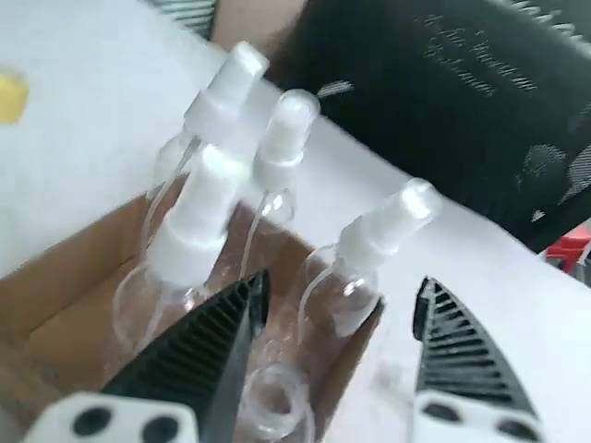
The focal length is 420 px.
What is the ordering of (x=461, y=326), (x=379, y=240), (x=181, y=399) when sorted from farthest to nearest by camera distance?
(x=379, y=240) > (x=461, y=326) > (x=181, y=399)

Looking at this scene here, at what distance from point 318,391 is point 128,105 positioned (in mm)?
341

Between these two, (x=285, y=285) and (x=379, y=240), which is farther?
(x=285, y=285)

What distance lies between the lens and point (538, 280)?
47.8cm

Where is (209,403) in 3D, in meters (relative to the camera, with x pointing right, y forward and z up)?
(-0.018, 0.081, -0.035)

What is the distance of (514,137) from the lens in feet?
1.601

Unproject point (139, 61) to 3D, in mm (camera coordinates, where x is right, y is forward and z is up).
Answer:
(-194, 505, 194)

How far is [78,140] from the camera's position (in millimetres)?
370

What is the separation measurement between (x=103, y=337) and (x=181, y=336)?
184 millimetres

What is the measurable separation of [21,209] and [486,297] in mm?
414

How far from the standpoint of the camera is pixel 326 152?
0.515 metres

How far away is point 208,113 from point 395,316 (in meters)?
0.240

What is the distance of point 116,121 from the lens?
40.8cm

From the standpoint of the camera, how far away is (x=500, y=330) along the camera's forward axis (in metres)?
0.391

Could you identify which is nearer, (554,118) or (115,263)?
(115,263)

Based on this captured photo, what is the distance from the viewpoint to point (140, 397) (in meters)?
0.079

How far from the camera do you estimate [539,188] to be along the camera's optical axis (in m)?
0.509

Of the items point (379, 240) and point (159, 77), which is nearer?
point (379, 240)

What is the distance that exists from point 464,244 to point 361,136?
237 mm

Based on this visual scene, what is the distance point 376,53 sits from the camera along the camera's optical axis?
0.547 m

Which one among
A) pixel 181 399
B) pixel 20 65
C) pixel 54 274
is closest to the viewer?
pixel 181 399

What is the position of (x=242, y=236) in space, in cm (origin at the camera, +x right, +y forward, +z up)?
(-3.3, 23.5, -0.8)

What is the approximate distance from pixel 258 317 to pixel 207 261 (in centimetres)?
3.3
